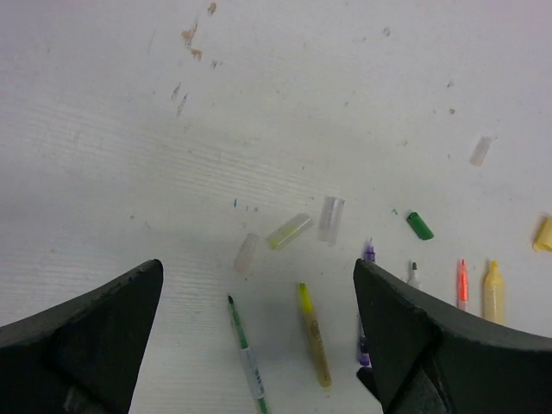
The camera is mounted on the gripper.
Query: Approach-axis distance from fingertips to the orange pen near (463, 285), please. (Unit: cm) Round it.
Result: approximately 10 cm
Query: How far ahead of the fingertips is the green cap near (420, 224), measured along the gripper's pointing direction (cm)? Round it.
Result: approximately 13 cm
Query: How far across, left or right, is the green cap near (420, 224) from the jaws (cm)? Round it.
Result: 15 cm to the right
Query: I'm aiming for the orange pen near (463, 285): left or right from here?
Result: right
